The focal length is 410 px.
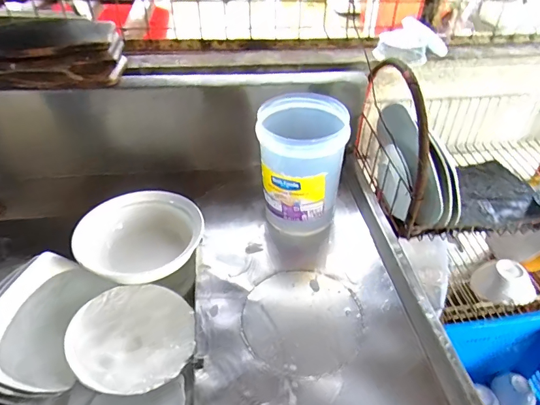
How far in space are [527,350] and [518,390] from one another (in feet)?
0.367

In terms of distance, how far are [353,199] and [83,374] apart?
586mm

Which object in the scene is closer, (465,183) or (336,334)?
(336,334)

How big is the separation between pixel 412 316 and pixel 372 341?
3.16 inches

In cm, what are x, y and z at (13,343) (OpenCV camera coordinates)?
(-38.2, 21.0, 61.1)

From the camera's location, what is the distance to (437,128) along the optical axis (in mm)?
990

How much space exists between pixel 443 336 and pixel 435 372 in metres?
0.054

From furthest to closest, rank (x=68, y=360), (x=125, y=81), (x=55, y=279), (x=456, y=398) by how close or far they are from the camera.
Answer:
(x=125, y=81) > (x=55, y=279) > (x=68, y=360) > (x=456, y=398)

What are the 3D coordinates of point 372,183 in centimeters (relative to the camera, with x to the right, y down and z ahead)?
(22.5, -4.1, 88.6)

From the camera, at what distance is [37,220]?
2.848 feet

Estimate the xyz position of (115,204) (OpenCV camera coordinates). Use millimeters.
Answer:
(-300, 4, 793)

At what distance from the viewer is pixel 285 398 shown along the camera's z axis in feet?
1.850

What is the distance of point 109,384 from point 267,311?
253 mm

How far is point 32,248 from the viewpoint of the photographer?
33.63 inches

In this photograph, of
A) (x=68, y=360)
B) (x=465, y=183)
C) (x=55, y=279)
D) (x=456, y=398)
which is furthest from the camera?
(x=465, y=183)

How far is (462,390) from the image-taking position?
1.749 ft

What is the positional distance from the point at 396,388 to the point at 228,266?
338 mm

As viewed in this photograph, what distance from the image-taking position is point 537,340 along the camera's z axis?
3.491 feet

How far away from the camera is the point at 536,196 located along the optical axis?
85.3 cm

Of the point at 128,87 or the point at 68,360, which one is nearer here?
the point at 68,360

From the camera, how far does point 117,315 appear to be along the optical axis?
0.681 metres

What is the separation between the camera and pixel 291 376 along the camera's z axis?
1.928 feet

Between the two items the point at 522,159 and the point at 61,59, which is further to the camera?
the point at 522,159
